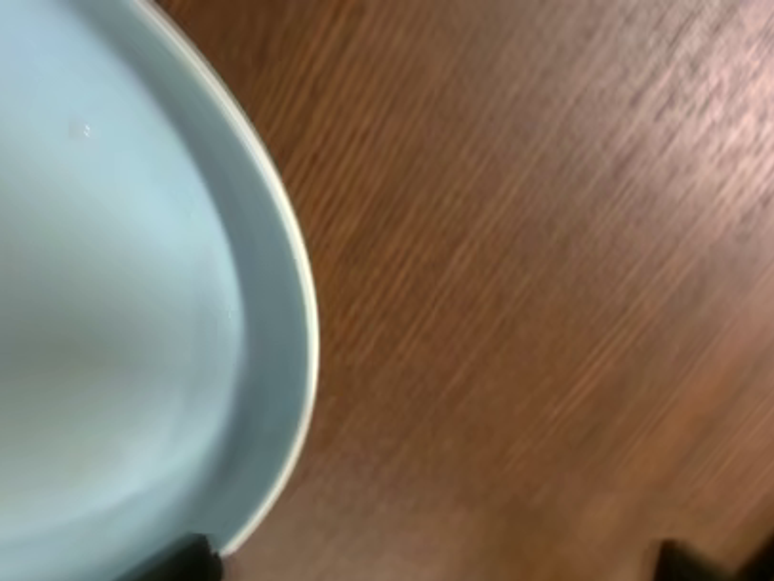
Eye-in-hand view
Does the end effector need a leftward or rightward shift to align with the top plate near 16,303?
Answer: The answer is left.
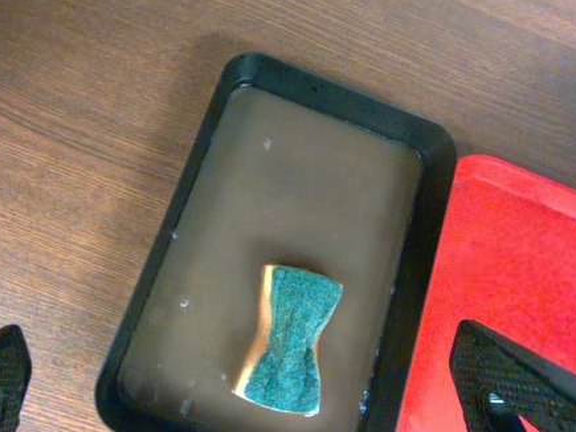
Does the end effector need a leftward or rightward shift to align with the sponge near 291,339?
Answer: The answer is right.
